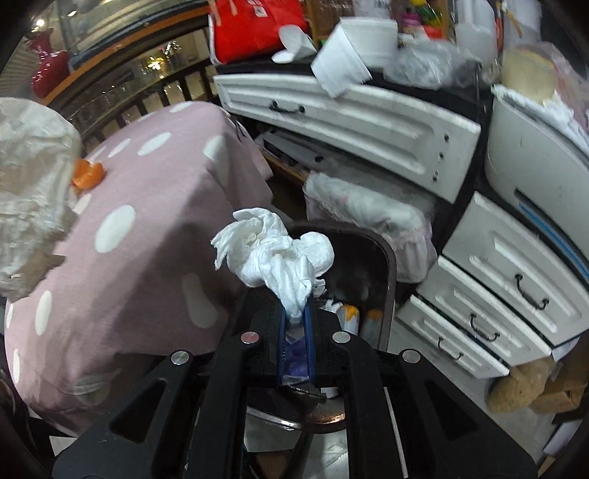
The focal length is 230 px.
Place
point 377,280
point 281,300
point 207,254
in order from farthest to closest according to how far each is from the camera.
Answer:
point 377,280
point 207,254
point 281,300

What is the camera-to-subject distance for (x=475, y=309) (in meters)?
0.38

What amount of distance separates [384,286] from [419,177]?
0.19 m

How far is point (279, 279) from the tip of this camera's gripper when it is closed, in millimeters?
25

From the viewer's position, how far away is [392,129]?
0.31 m

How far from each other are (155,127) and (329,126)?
0.38 meters

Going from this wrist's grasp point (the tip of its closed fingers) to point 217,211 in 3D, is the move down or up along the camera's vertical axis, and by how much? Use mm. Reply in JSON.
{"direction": "up", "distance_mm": 66}

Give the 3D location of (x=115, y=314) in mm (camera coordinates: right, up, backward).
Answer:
(-145, -61, -131)

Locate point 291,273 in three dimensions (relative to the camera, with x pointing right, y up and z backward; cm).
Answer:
(-0.2, -1.8, -11.6)

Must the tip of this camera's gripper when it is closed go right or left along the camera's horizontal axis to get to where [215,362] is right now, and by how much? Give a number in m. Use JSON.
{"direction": "left", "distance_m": 0.028}

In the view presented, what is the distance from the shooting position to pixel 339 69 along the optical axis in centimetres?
29.3

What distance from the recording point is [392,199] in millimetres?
444

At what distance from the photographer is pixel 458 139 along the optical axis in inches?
9.16

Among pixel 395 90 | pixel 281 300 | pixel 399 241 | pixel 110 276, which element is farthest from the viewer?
pixel 399 241

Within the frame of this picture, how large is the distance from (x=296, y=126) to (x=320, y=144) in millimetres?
208

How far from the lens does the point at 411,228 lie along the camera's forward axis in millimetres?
408

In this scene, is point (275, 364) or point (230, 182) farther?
point (230, 182)

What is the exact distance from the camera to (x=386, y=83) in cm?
26.4

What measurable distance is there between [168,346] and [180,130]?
33.0 cm

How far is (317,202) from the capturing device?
0.59m

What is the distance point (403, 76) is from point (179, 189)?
306mm

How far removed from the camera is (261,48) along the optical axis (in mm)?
428

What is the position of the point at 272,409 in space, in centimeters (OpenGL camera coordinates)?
(-3.2, -22.7, -23.8)

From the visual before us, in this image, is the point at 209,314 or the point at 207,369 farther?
the point at 209,314

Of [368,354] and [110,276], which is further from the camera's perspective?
[110,276]

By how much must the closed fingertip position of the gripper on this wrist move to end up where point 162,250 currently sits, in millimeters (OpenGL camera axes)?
(-114, 27, -38)
